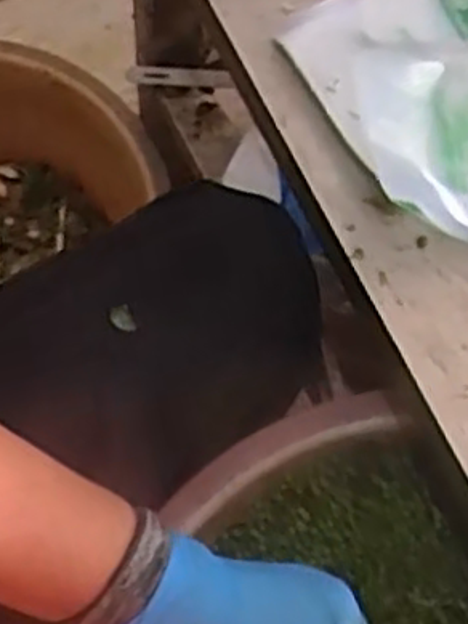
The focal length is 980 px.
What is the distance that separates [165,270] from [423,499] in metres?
0.187

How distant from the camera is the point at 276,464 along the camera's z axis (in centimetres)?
51.3

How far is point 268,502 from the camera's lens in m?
0.534

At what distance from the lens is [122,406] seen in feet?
1.577

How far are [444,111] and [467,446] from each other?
0.158m

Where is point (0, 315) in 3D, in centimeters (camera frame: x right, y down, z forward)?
(-11.3, 0.2, 47.0)

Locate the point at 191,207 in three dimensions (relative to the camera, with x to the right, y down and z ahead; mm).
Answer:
(-22, -52, 503)

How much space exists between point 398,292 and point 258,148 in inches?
10.49

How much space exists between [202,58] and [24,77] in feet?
0.620

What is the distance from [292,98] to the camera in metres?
0.491

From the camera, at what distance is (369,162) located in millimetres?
464

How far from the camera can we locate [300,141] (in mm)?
483

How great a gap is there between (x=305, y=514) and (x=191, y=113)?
0.363 metres

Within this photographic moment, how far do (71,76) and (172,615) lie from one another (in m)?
0.621

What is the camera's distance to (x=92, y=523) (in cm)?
35.3

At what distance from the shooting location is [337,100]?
47.3 centimetres

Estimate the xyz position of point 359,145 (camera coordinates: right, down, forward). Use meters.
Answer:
(0.058, -0.077, 0.467)

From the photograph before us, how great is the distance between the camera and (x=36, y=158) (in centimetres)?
96.1
